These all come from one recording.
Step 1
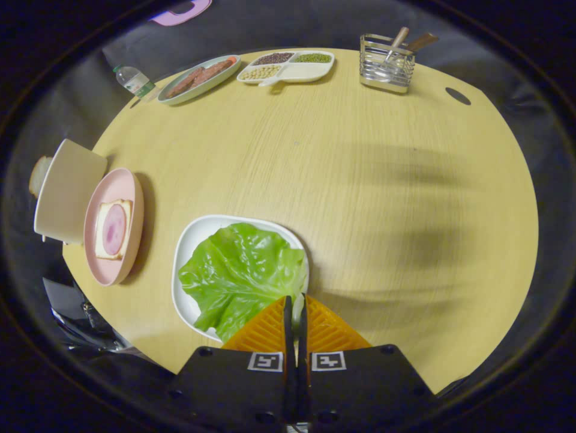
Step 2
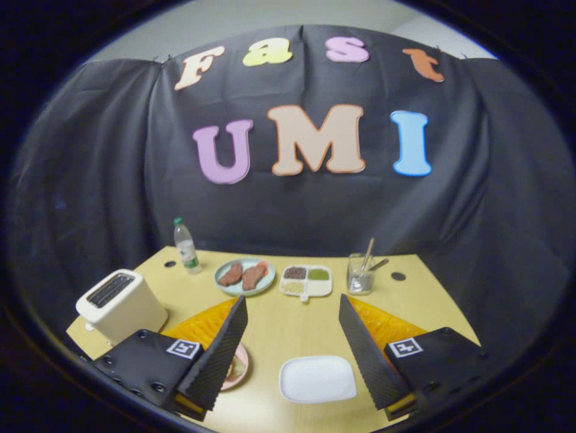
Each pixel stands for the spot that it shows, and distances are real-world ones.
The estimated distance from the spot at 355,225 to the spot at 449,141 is 597 mm.
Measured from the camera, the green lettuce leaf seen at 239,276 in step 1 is 162 mm away.
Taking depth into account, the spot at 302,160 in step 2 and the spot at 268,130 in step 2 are 196 mm apart.
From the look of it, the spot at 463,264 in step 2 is 641 mm from the camera.
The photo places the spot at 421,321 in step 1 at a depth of 136 mm.
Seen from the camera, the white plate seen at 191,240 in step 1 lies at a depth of 198 mm.
